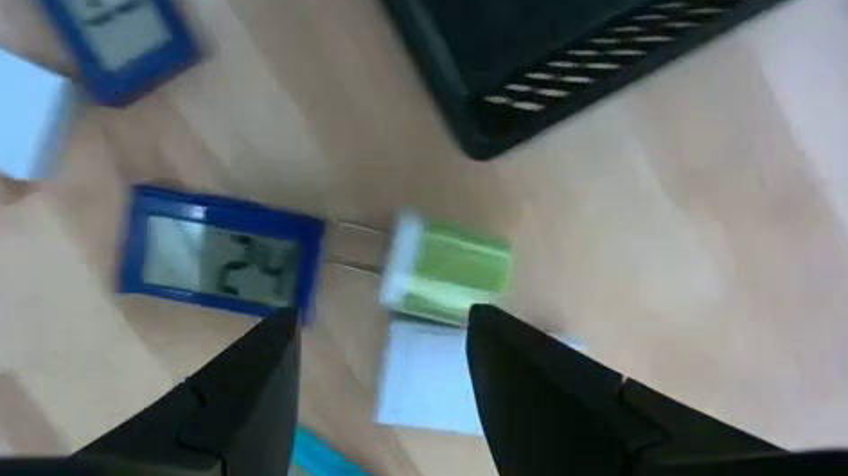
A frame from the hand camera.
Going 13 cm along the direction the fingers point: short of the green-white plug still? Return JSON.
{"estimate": false}
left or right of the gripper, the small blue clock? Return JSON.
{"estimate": "left"}
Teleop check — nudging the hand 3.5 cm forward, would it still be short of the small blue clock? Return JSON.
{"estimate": true}
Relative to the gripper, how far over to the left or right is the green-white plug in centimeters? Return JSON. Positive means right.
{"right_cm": 1.9}
